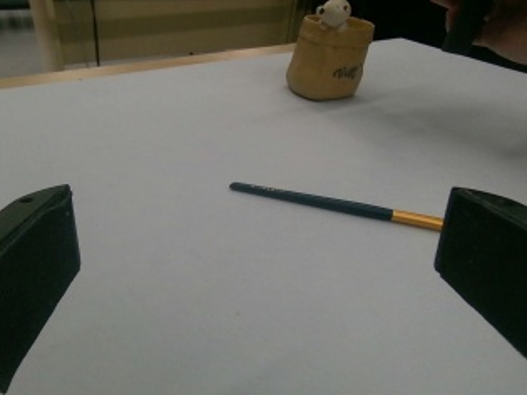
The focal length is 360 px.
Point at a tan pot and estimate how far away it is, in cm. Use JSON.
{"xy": [323, 76], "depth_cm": 38.7}
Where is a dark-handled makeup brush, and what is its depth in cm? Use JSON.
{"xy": [333, 205], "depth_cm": 24.6}
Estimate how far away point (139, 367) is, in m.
0.154
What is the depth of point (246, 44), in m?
1.892
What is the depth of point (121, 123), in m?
0.335
